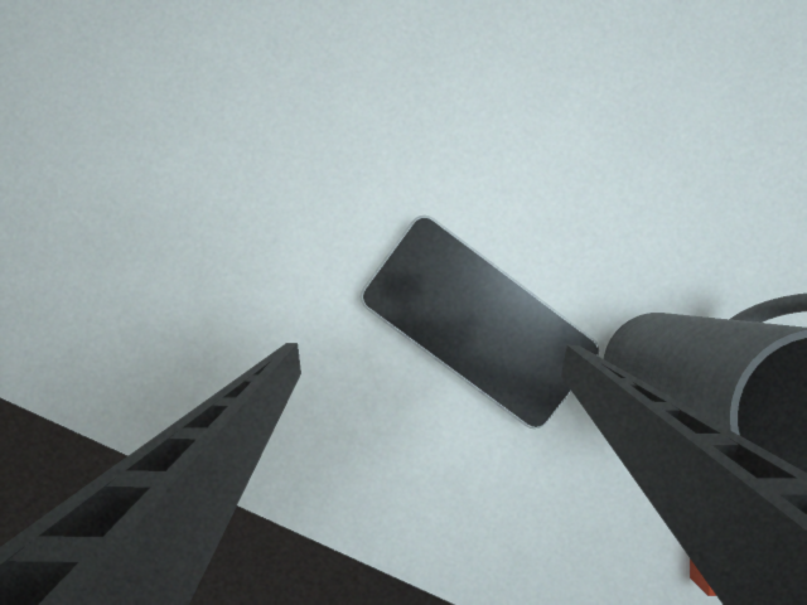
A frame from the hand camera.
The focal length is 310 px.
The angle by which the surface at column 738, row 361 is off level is 90°.
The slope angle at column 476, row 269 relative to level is 0°.
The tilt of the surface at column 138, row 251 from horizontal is 0°.
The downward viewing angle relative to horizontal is 87°.
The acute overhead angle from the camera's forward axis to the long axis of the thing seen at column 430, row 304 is 50°.
